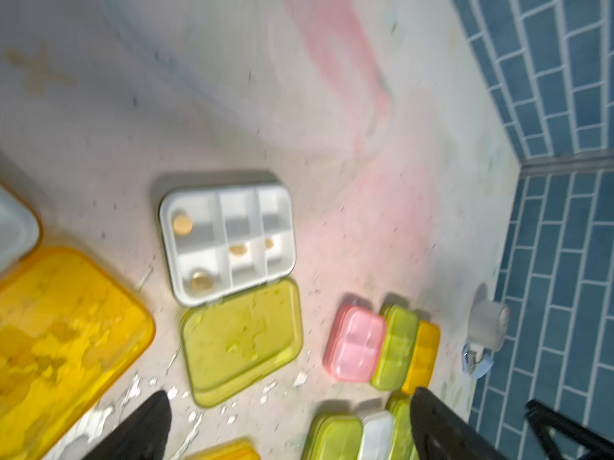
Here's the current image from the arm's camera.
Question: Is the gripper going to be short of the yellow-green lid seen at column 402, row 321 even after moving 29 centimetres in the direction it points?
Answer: No.

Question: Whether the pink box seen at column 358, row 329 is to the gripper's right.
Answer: Yes.

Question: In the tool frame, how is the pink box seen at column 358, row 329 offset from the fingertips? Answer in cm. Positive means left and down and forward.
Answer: (-7.1, 10.6, 14.0)

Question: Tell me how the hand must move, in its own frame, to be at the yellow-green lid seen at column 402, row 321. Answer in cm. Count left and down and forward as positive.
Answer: (-13.9, 13.4, 18.3)

